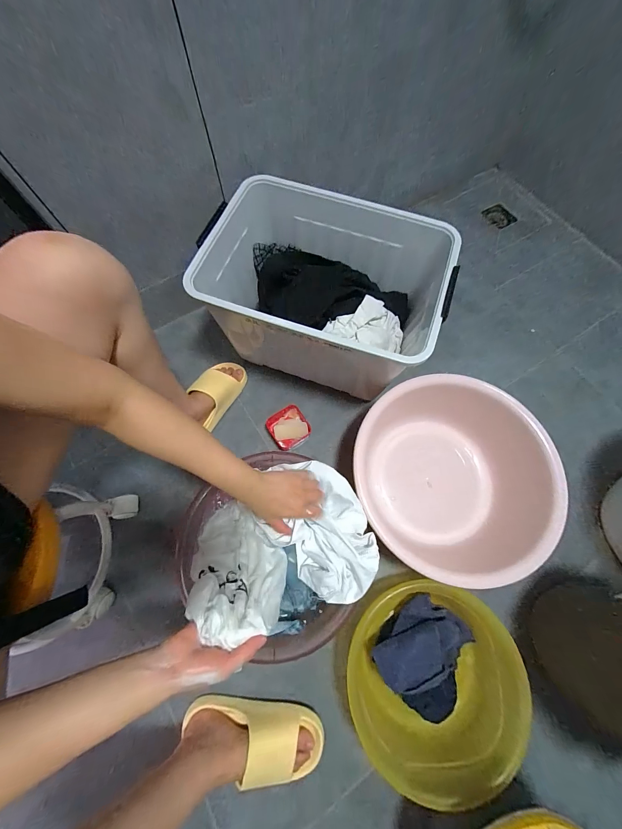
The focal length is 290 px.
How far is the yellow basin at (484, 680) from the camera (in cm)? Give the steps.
Endpoints: (439, 582), (440, 812)
Physical size ≈ 41.3 cm
Size in the image = √((440 − 439)² + (812 − 582)²) = 230 px
Distance = focal length × physical size ÷ size in the image = 290 × 41.3 ÷ 230 = 52.1 cm
